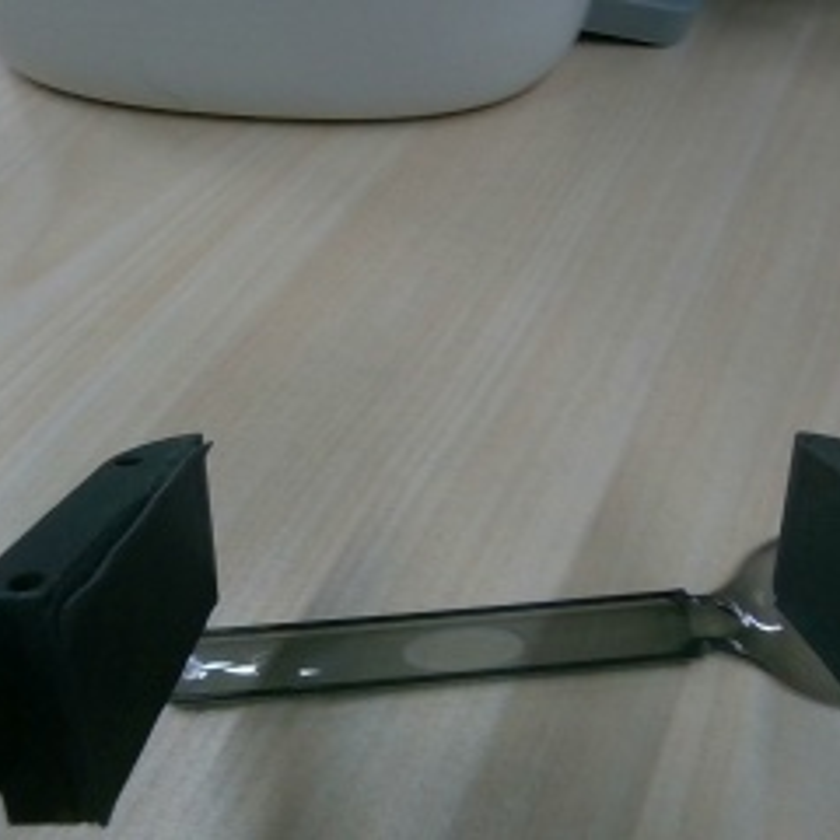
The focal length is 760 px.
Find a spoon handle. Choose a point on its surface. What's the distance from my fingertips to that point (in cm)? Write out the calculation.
Where the fingertips would meet: at (502, 470), depth ~ 11.4 cm
Spoon handle: at (274, 659), depth ~ 12.3 cm
Ahead = object depth - fingertip depth = 12.3 - 11.4 = 0.9 cm
Right of the fingertips ~ -3.6 cm
Down from the fingertips ~ 3.1 cm
Straight-line distance = sqrt(ahead**2 + right**2 + down**2) = sqrt(0.9**2 + (-3.6)**2 + 3.1**2) = 4.8 cm
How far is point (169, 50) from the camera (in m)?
0.189
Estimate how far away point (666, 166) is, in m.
0.193
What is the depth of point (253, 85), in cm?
19.3
